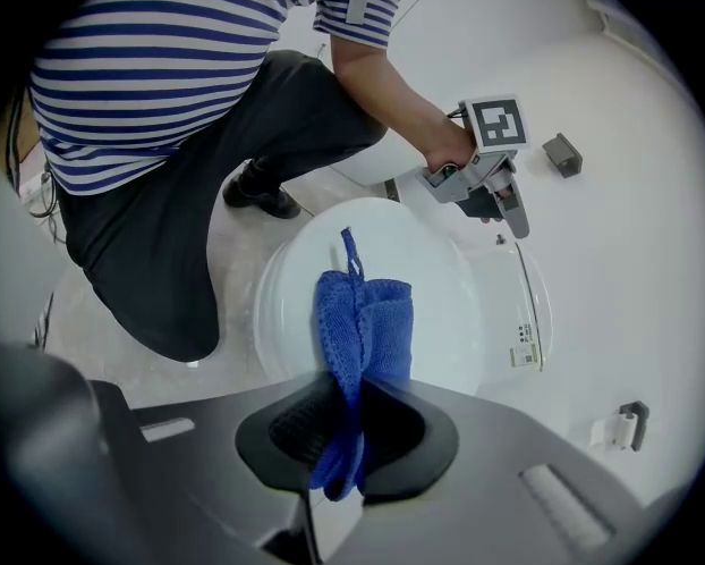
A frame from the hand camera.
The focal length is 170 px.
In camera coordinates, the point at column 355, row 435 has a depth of 9 centimeters.
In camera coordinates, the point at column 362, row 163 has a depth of 86 centimeters.
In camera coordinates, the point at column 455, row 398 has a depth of 6 centimeters.
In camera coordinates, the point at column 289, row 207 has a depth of 59 centimeters.
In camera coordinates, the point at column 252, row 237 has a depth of 52 centimeters.
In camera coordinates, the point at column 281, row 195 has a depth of 56 centimeters.
